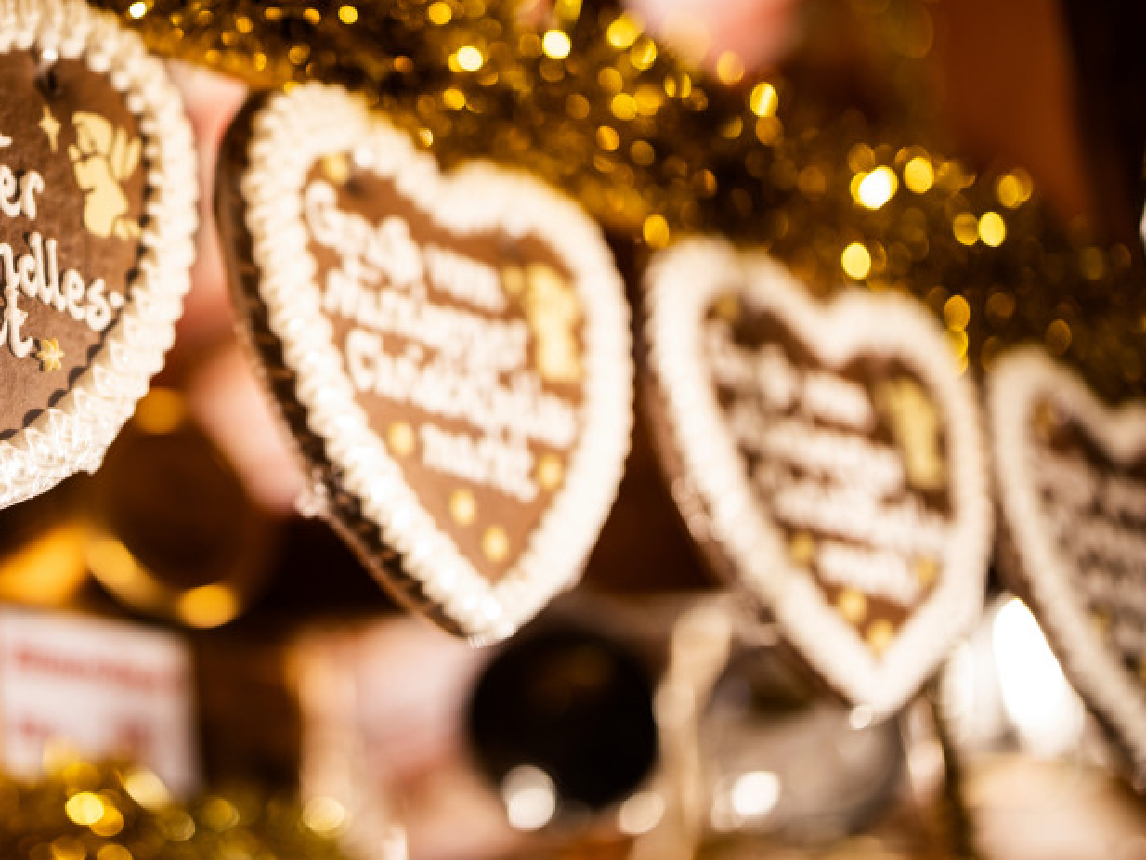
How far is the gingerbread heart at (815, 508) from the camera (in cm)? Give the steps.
Opposite edges: (863, 289), (866, 717)
Actual size ~ 13.8 cm
Size in the image = sqrt((866 - 863)**2 + (717 - 289)**2) = 428 px
Focal length ~ 3780 px
Depth = focal length * actual size / size in the image = 3780 * 13.8 / 428 = 121.9 cm
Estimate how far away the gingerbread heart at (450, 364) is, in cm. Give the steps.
Opposite edges: (269, 91), (510, 636)
Actual size ~ 17.5 cm
Size in the image = sqrt((510 - 269)**2 + (636 - 91)**2) = 596 px
Depth = focal length * actual size / size in the image = 3780 * 17.5 / 596 = 111.0 cm
